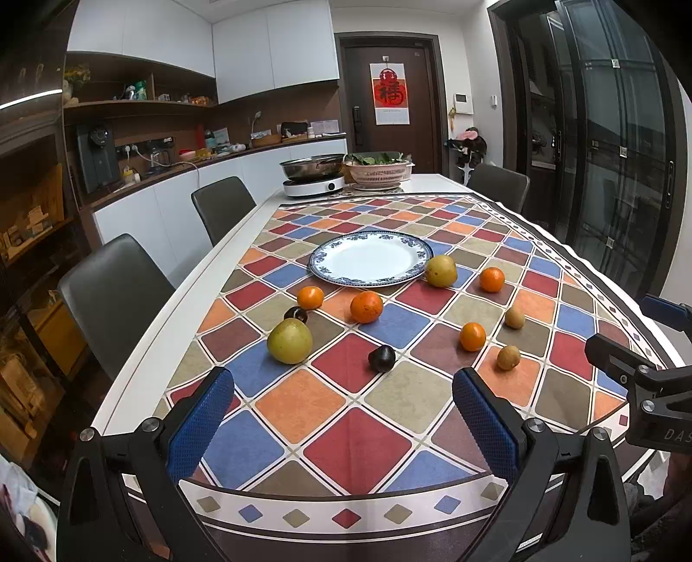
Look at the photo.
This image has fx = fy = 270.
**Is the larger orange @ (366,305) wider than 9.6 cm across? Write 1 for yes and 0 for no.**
0

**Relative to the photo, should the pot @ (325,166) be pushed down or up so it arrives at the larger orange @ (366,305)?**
down

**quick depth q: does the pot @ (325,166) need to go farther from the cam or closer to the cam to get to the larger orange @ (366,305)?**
closer

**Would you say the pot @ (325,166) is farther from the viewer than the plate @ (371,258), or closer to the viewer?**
farther

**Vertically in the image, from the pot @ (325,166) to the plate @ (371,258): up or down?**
down

